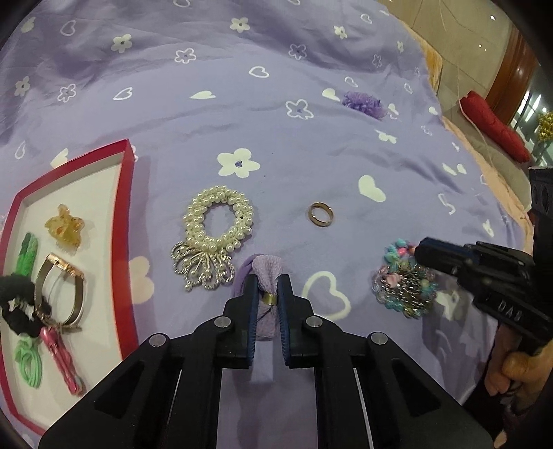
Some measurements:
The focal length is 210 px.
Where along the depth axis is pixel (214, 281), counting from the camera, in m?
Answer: 0.142 m
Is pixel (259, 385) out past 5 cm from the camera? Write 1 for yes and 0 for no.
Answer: 1
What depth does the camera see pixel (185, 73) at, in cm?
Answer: 27.8 cm
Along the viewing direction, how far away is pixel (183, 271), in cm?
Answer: 14.2 cm
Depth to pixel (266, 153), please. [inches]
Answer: 8.6 in
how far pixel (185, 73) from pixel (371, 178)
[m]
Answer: 0.340 m
